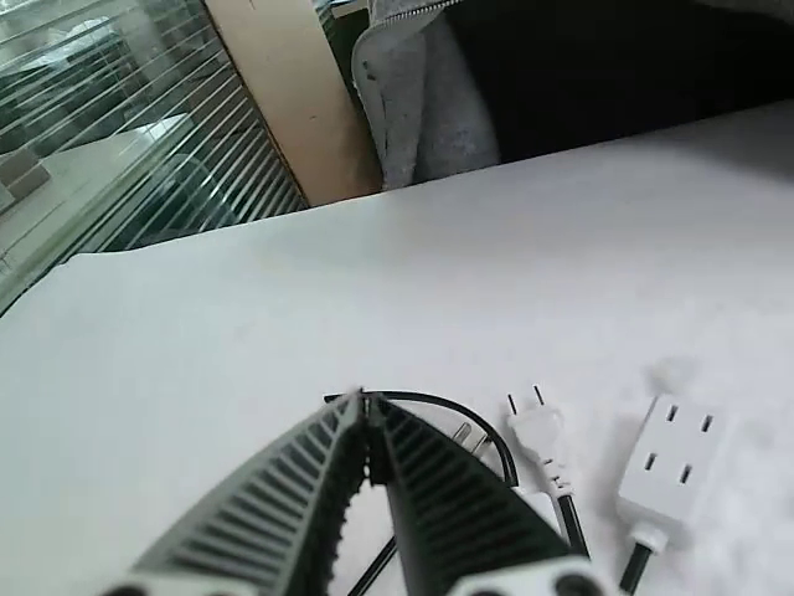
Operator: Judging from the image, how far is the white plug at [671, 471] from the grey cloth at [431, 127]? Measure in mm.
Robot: Just about 255 millimetres.
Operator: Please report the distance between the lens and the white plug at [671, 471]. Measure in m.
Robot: It's about 0.193 metres away.
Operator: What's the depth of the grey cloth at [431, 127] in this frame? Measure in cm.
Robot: The camera is 37.0 centimetres from the grey cloth at [431, 127].
